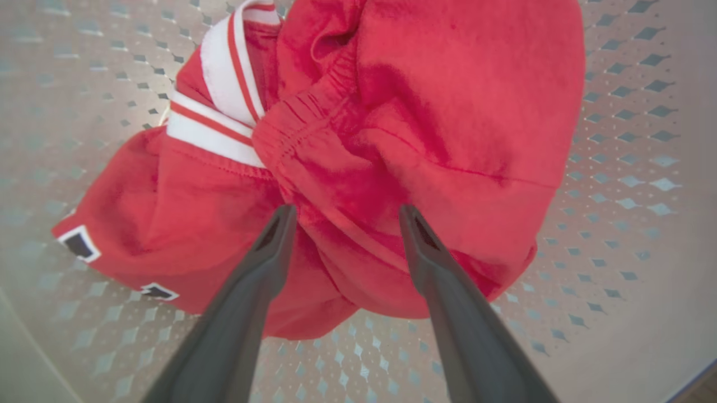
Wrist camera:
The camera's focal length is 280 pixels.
- point-to-point distance the surface at 642,76–the surface at 105,364: 27.3 cm.
- distance between the surface at 95,242 and the surface at 129,354: 5.5 cm.
- the surface at 636,230 z-depth: 14.0 cm.
- the surface at 95,242 or the surface at 642,76 nearer camera: The surface at 95,242.
- the surface at 105,364 distance from lens: 10.3 cm.
- distance from the surface at 636,230 to the surface at 373,211: 14.3 cm.
- distance from camera to the surface at 381,232: 12.3 cm.
